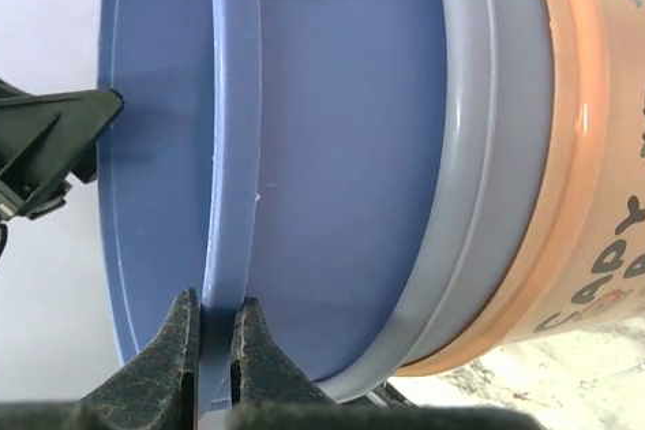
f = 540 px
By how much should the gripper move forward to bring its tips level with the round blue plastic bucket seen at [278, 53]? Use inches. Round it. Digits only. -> 2
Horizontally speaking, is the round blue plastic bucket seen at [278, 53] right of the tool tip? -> Yes.
